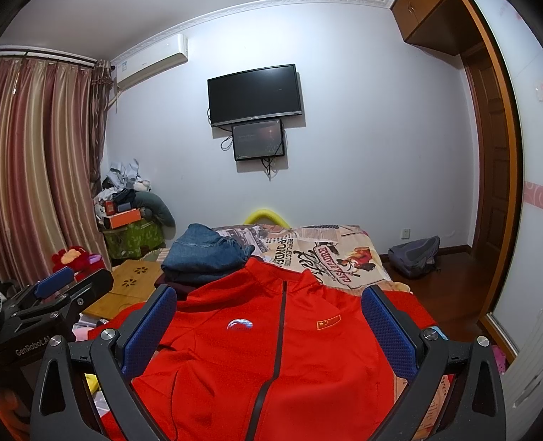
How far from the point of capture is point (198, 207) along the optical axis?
1.874 metres

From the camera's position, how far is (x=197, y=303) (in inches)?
20.51

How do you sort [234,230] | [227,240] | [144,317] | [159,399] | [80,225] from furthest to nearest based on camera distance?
1. [80,225]
2. [234,230]
3. [227,240]
4. [159,399]
5. [144,317]

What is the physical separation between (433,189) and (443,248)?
62.2 cm

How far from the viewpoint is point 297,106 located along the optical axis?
1479 millimetres

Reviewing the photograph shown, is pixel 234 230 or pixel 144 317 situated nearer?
pixel 144 317

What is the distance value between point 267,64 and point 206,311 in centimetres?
179.4

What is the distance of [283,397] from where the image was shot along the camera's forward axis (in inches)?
8.19

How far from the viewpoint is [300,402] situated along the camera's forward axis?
201mm

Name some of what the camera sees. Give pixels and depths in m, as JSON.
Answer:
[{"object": "bed", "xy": [344, 254], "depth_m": 0.883}, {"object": "grey backpack", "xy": [414, 256], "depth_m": 1.411}]

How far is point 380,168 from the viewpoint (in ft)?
5.194

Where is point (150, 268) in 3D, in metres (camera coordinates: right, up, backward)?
(-0.646, -0.254, -1.019)

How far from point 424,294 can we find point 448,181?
1072 millimetres

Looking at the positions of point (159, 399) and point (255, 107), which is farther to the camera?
point (255, 107)

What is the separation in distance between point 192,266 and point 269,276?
21.5 centimetres

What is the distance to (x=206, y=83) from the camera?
156.1 cm

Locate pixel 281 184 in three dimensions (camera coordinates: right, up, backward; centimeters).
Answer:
(7.7, 29.0, -173.0)

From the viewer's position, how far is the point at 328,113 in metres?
1.524
